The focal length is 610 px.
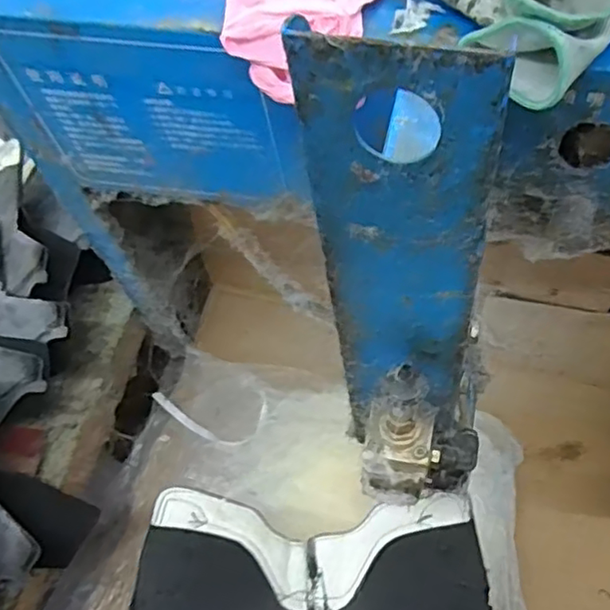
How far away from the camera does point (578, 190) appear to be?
1.353 ft

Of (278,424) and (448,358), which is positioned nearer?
(448,358)

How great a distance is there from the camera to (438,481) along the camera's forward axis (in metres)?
0.358

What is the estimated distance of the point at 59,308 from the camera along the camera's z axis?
0.630 meters

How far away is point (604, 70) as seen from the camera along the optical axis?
0.347 metres

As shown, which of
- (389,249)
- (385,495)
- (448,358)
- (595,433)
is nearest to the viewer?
(389,249)

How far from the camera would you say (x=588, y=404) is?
68.8 centimetres

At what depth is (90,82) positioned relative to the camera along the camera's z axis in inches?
18.45

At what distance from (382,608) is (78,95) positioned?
42.5 cm

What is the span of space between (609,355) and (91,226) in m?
0.558

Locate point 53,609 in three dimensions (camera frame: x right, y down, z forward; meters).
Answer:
(-0.266, 0.329, 0.669)

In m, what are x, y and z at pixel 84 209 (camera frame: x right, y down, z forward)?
(-0.189, -0.080, 0.586)

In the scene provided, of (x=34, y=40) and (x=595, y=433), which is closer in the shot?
(x=34, y=40)

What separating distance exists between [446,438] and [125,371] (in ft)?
1.534

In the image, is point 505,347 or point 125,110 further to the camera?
point 505,347

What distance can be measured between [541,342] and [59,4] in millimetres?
540

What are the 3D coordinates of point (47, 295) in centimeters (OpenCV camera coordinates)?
(-24.5, -0.5, 64.5)

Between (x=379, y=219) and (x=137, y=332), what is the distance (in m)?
0.576

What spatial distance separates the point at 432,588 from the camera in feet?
1.353

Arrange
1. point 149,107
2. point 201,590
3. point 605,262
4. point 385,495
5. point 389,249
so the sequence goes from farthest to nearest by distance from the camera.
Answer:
point 605,262
point 149,107
point 201,590
point 385,495
point 389,249

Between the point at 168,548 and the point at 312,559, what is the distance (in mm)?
104

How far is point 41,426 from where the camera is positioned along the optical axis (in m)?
0.663

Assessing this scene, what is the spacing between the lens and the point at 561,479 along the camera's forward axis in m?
0.630
